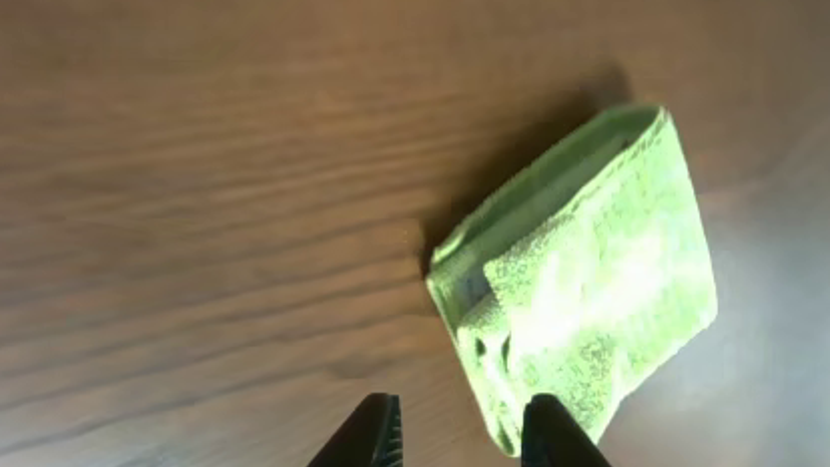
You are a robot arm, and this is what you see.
**How far ahead, along the approach direction, is the cloth seen at (568, 281) from the gripper fingers in cm?**
approx. 16.5cm

**Could you work out how far sideways the hand must move to line up with the cloth seen at (568, 281) in cm?**
right: 4.9cm

